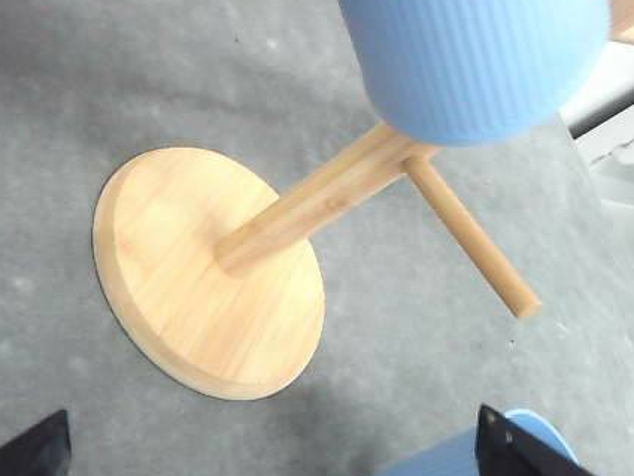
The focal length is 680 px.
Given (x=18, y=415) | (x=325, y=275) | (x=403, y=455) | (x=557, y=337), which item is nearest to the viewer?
(x=18, y=415)

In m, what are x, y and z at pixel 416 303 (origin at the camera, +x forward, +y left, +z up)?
(0.513, -0.075, -0.050)

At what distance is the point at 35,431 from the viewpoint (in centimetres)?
11.2

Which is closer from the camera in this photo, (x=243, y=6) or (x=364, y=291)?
(x=364, y=291)

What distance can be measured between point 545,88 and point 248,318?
0.685ft

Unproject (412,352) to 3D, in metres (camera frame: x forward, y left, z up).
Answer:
(0.482, -0.067, -0.081)

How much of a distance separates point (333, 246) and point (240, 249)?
0.12 m

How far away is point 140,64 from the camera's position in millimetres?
423

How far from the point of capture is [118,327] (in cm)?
32.5

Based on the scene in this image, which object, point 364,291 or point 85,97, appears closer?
point 85,97

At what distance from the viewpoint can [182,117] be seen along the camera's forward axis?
429 millimetres

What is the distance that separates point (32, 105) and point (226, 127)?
5.32 inches

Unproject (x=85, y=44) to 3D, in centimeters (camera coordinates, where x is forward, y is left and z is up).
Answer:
(39.8, 13.6, 11.4)

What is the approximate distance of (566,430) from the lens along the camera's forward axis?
58.0 centimetres

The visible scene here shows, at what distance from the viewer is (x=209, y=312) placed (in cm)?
35.2

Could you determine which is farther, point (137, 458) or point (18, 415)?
point (137, 458)

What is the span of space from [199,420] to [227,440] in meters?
0.02

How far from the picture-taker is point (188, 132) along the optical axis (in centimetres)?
42.5

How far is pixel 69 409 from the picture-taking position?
28.9 cm

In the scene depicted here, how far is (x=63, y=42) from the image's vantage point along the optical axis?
386mm

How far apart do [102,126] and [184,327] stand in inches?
5.03

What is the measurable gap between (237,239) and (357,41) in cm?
16.5

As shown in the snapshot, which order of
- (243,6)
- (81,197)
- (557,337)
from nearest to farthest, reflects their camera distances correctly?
(81,197) < (243,6) < (557,337)
